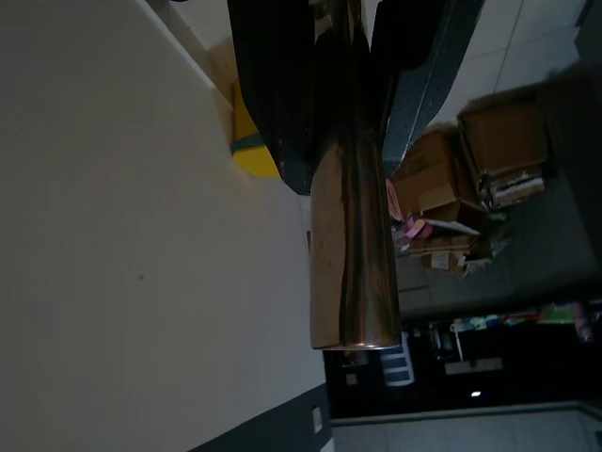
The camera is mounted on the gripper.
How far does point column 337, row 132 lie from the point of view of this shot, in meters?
0.073 meters
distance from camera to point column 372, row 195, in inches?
2.6 inches
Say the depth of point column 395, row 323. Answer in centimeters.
6.9 centimeters
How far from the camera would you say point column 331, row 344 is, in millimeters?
68 millimeters
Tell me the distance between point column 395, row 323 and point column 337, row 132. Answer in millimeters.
38 millimeters
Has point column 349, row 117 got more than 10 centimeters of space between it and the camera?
no
